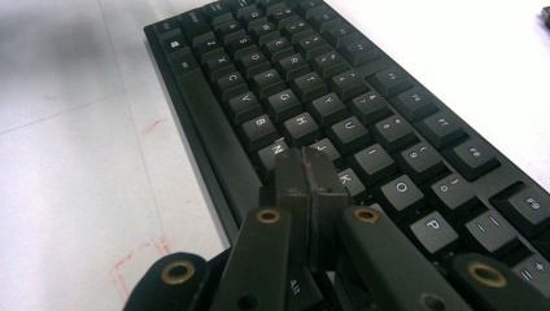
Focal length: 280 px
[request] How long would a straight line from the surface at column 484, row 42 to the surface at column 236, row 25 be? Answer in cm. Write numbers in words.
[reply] eighteen centimetres
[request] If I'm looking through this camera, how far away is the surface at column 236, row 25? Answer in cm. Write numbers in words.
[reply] nineteen centimetres
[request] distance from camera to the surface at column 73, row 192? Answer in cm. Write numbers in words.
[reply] fifteen centimetres
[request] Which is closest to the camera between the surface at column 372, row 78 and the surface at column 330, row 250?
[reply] the surface at column 330, row 250
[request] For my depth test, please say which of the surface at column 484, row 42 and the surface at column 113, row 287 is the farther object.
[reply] the surface at column 484, row 42
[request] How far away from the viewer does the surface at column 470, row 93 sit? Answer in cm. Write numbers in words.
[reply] eighteen centimetres
